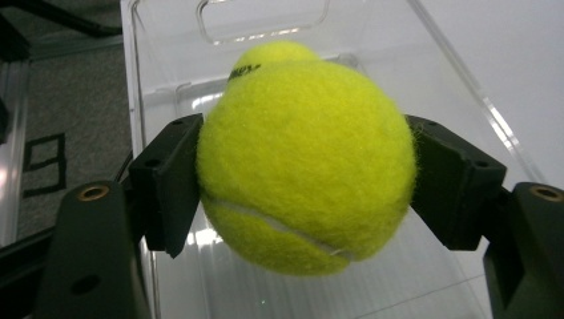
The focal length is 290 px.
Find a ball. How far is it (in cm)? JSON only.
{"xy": [306, 168], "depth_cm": 7.6}
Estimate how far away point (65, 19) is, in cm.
103.9
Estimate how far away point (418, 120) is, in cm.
10.3
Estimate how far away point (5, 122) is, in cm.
96.7
